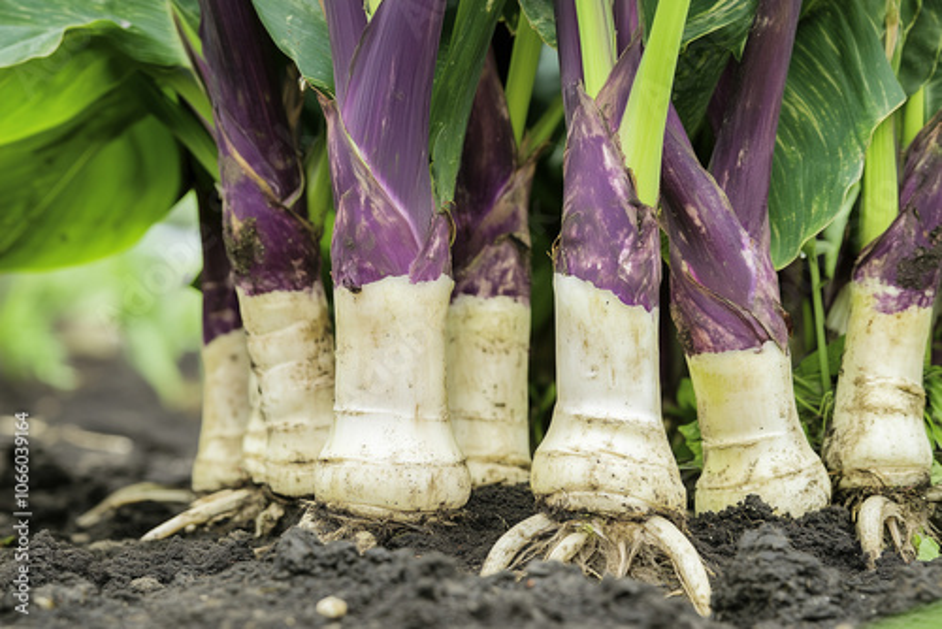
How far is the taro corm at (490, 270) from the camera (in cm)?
98.2
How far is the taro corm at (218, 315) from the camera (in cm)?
106.1
